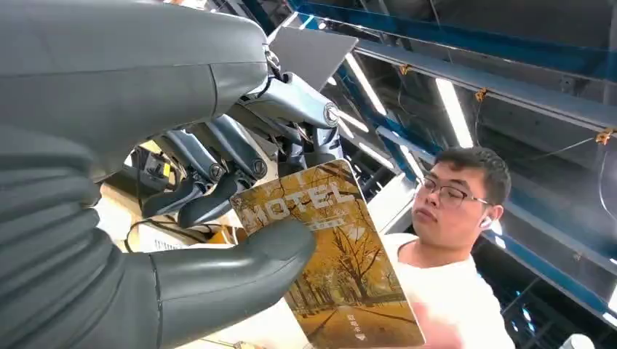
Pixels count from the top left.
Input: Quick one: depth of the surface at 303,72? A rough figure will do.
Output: 59 cm.
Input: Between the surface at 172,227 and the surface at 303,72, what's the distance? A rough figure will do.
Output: 40 cm.
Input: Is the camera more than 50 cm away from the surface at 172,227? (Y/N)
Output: Y.
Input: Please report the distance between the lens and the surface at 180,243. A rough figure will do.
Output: 62 cm.
